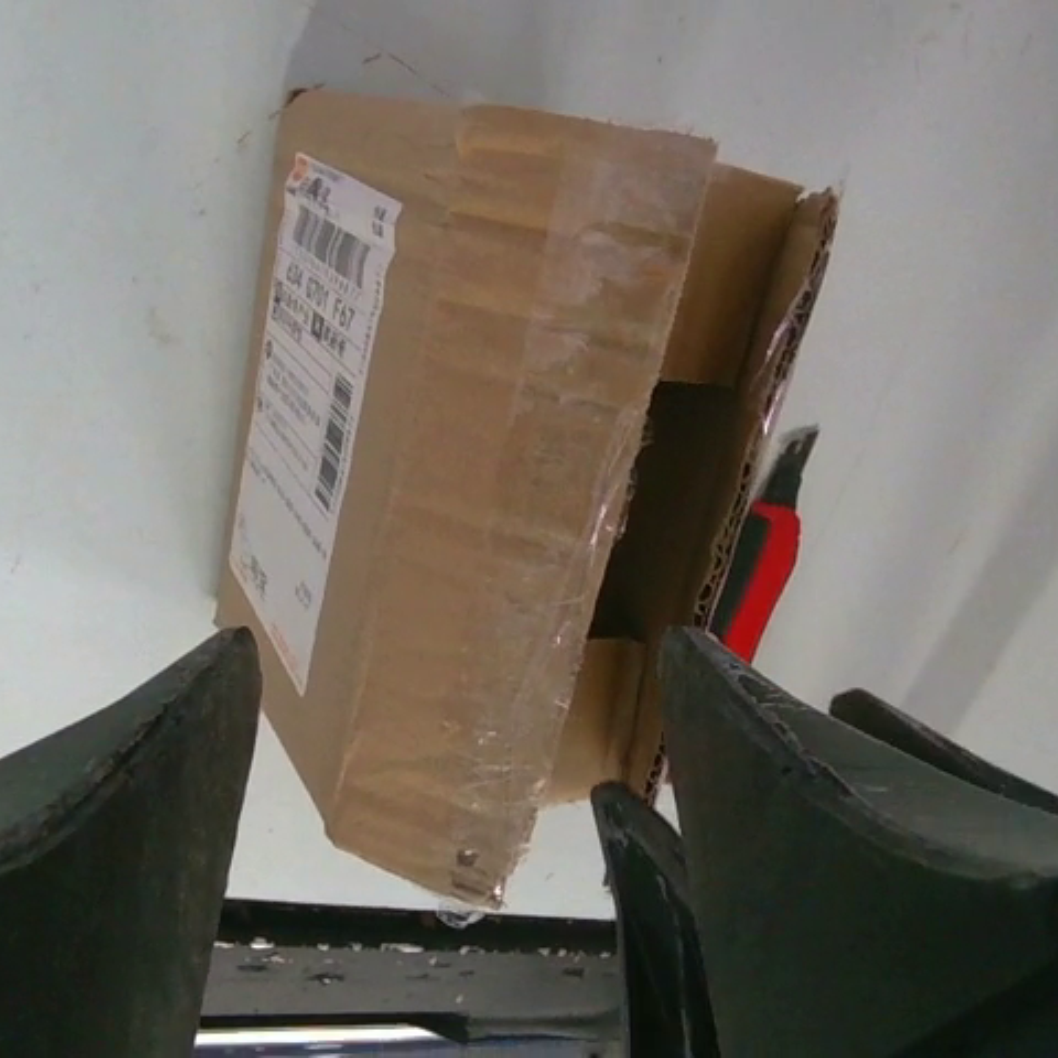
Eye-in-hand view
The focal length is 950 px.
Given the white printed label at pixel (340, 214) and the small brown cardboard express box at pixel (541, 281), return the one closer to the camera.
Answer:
the small brown cardboard express box
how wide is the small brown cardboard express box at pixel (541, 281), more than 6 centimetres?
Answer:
yes
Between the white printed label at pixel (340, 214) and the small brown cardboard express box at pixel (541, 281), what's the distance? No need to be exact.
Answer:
roughly 7 centimetres
